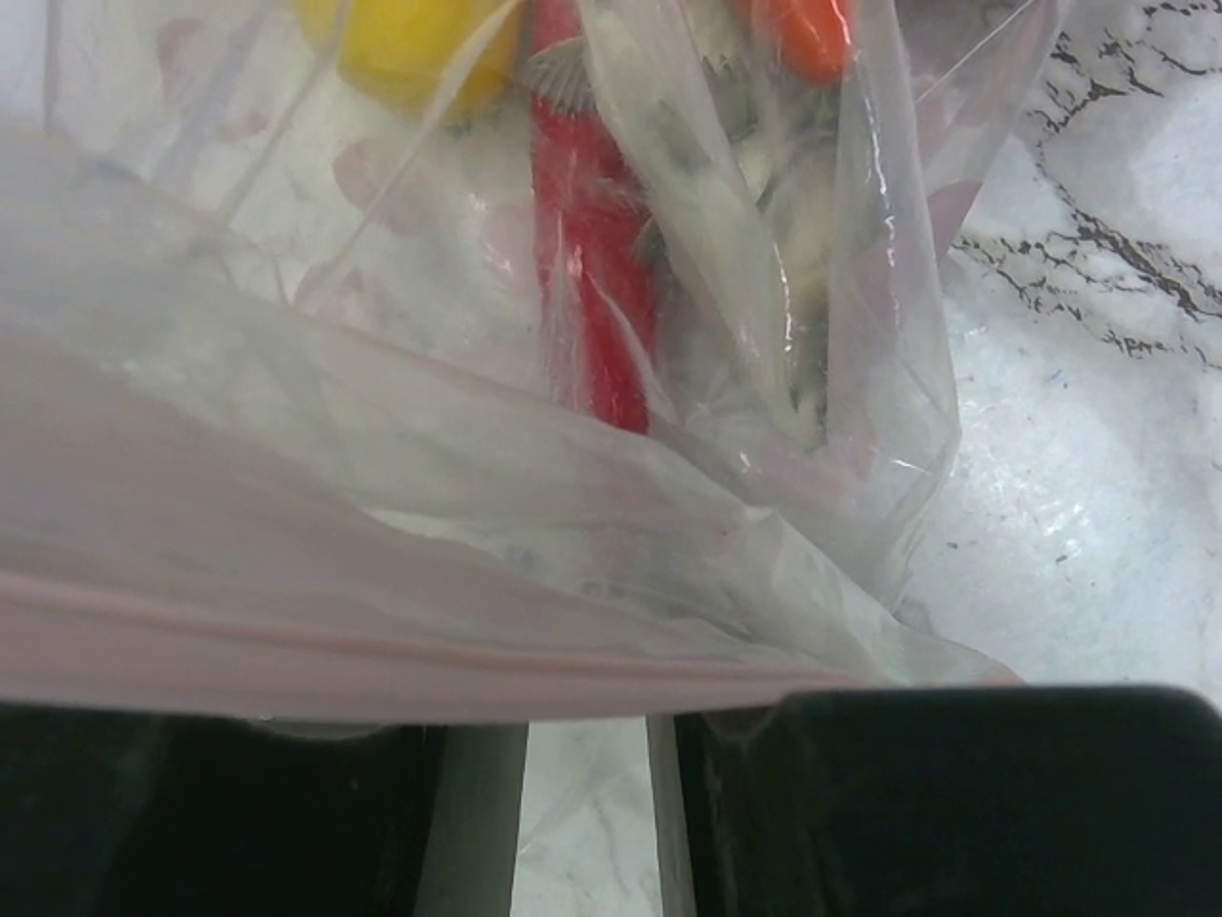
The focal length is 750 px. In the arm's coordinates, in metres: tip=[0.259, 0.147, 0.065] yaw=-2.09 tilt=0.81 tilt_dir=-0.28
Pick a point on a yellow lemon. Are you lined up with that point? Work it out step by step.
Yellow lemon: pixel (396, 48)
Going straight down, the gripper lands at: (641, 519)
Gap right in the picture: about -0.053 m
Gap up in the picture: about 0.116 m
Picture right, in the arm's axes = (cos(yaw), sin(yaw)) = (cos(-2.09), sin(-2.09)) = (-0.496, -0.868)
Picture up, in the arm's axes = (-sin(yaw), cos(yaw)) = (0.868, -0.496)
Move = gap right * picture right + gap up * picture up = -0.053 * (-0.496, -0.868) + 0.116 * (0.868, -0.496) = (0.127, -0.012) m
Target = tip + move = (0.259, 0.147) + (0.127, -0.012) = (0.386, 0.135) m
Distance to move = sqrt(0.127^2 + (-0.012)^2) = 0.128 m
Lined up (within 0.02 m)? 0.128 >= 0.02, so no
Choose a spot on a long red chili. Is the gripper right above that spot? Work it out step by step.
Long red chili: pixel (592, 214)
Going straight down, the gripper lands at: (641, 519)
Gap right in the picture: about -0.005 m
Gap up in the picture: about 0.073 m
Picture right, in the arm's axes = (cos(yaw), sin(yaw)) = (cos(-2.09), sin(-2.09)) = (-0.496, -0.868)
Picture up, in the arm's axes = (-sin(yaw), cos(yaw)) = (0.868, -0.496)
Move = gap right * picture right + gap up * picture up = -0.005 * (-0.496, -0.868) + 0.073 * (0.868, -0.496) = (0.066, -0.032) m
Target = tip + move = (0.259, 0.147) + (0.066, -0.032) = (0.325, 0.115) m
Distance to move = sqrt(0.066^2 + (-0.032)^2) = 0.073 m
Lined up (within 0.02 m)? 0.073 >= 0.02, so no
